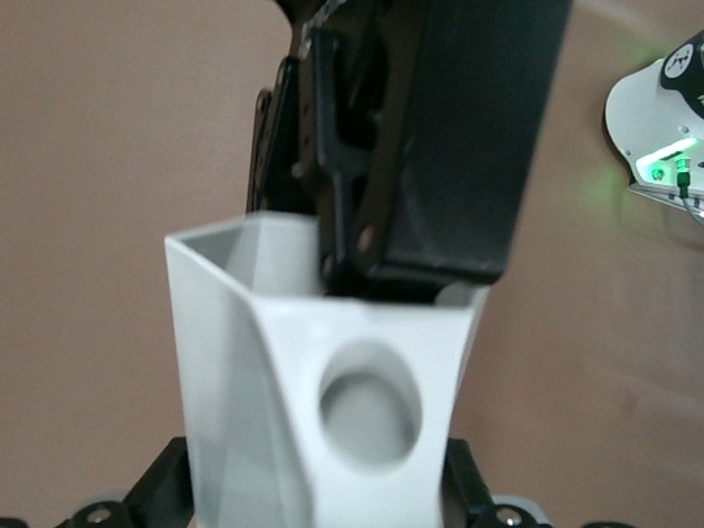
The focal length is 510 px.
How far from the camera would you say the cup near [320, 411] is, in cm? It's 12.5 cm away.
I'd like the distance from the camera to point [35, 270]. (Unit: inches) About 20.5 in from the camera.
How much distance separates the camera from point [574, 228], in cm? It's roughly 64.7 cm from the lens.
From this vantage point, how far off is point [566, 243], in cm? It's about 64.1 cm away.
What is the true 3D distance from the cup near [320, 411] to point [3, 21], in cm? Just about 65.7 cm.
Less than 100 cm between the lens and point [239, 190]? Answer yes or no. yes
